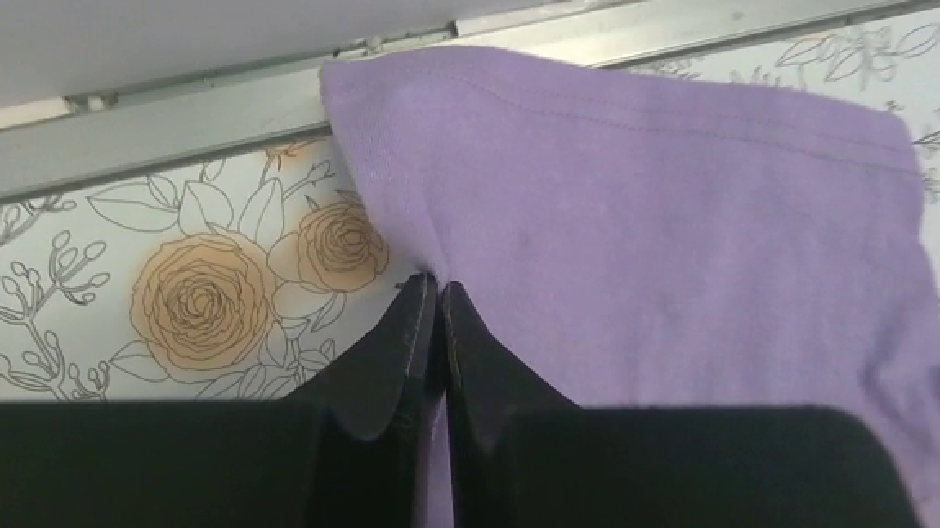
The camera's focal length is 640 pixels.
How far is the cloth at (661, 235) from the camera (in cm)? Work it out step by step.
True span ≈ 18.8 cm
Opposite edges: (337, 136), (938, 321)
Span in the image = √((938 - 337)² + (321 - 136)²) = 629 px
Depth = focal length × true span / span in the image = 640 × 18.8 / 629 = 19.1 cm
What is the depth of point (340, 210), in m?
0.187
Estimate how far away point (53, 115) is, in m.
0.196
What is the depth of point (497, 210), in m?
0.183
